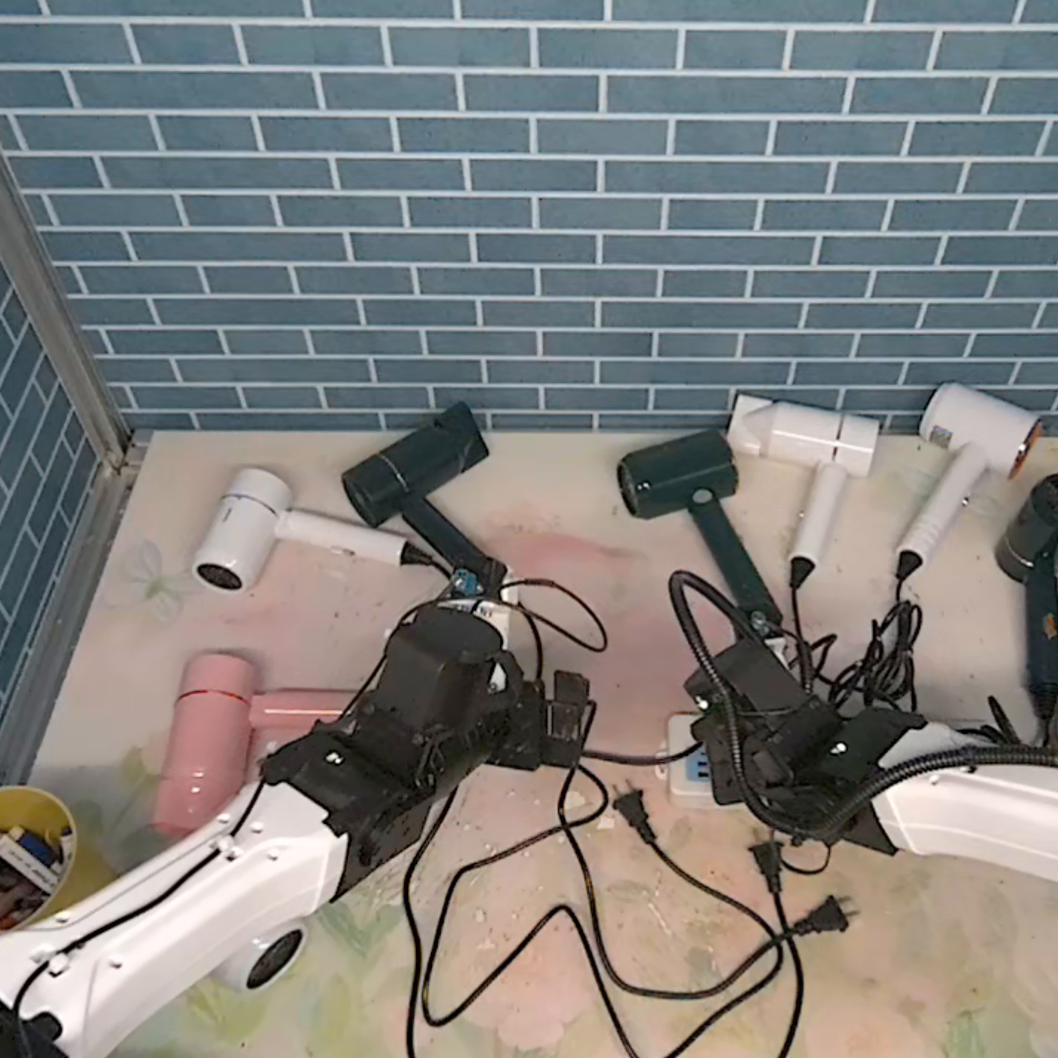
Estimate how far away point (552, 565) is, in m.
1.126
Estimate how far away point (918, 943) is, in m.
0.880
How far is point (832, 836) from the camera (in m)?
0.649
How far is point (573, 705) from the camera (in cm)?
76.2
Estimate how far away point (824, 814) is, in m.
0.650
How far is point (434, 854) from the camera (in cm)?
92.1
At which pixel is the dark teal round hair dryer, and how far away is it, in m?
(1057, 508), 1.027 m
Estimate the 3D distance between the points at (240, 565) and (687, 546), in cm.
44.8
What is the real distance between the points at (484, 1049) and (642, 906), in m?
0.165
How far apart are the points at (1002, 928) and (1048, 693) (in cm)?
23.2
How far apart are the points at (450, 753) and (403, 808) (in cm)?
7.1
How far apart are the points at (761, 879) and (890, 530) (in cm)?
41.8
